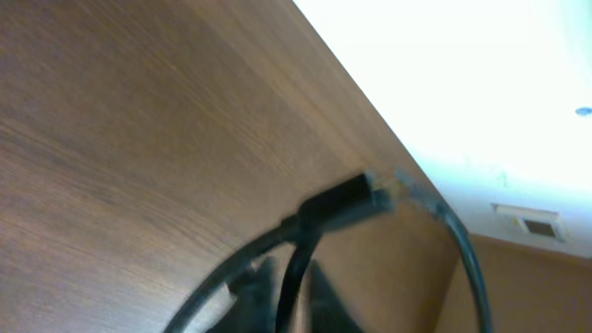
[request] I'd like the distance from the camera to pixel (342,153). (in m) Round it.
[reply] about 0.61 metres
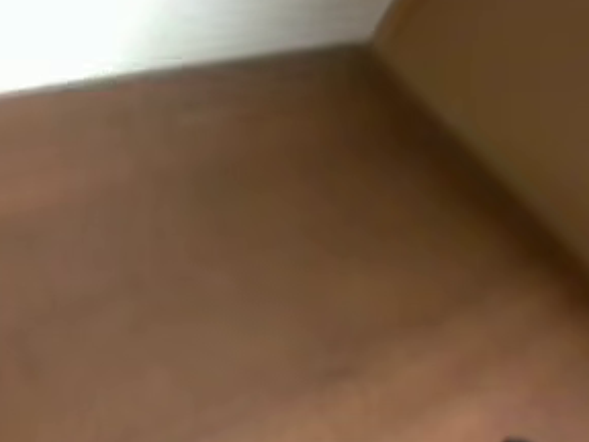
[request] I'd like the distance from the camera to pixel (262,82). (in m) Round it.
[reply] about 0.87 metres
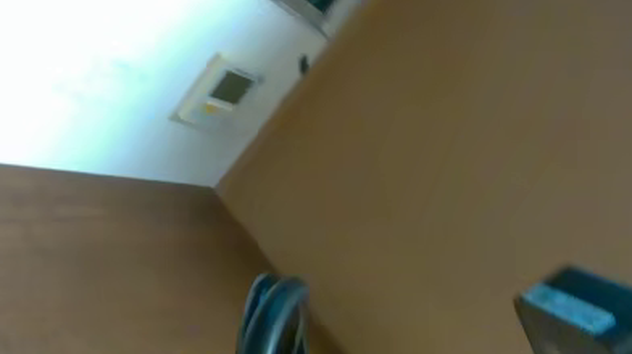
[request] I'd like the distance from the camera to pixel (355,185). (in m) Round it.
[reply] about 0.95 metres
